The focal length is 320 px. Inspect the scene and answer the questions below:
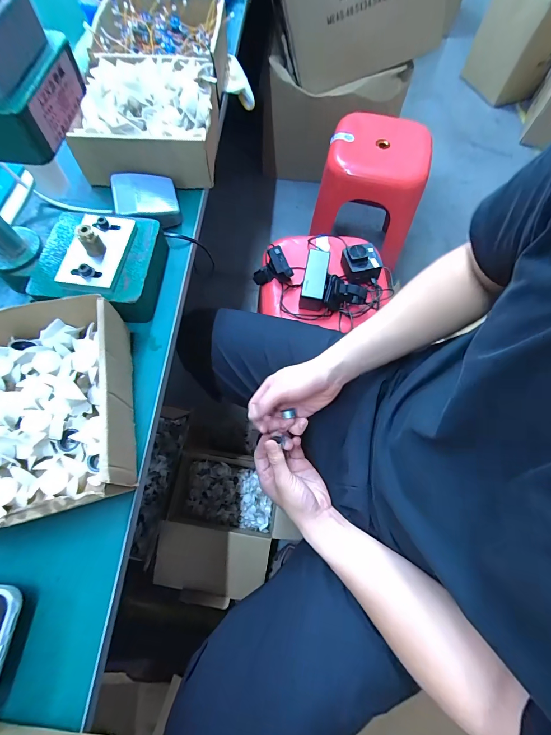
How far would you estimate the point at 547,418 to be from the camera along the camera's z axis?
215 mm

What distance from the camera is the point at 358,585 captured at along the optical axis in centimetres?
38.5

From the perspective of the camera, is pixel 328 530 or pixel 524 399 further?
pixel 328 530

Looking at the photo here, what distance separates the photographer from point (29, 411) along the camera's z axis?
31.6 centimetres

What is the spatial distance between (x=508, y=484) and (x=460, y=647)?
0.200 m

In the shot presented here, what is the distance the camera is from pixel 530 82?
1623 mm

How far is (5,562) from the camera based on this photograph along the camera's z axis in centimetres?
29.8

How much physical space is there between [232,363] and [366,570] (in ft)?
1.152

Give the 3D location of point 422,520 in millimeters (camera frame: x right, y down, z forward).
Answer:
(154, 160, 334)

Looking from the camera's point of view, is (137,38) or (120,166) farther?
(137,38)

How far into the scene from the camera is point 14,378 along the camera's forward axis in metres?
0.345

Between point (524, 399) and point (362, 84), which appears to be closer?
point (524, 399)

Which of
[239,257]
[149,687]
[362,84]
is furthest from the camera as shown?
[239,257]

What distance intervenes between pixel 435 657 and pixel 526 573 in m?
0.172

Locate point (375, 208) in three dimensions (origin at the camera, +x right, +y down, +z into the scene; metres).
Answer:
(0.401, -0.636, 1.279)

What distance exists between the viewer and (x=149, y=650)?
2.485 ft

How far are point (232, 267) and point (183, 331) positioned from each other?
974 mm

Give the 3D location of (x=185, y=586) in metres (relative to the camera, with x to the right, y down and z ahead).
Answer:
(-0.221, 0.535, 0.780)

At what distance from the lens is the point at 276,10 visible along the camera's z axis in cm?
108.2

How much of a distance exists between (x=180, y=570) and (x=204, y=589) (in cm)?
7.7

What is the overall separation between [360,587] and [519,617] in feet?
0.634

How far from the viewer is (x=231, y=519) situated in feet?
3.049

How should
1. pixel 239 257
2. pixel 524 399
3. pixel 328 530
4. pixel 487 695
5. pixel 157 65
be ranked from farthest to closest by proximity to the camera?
pixel 239 257 → pixel 157 65 → pixel 328 530 → pixel 487 695 → pixel 524 399
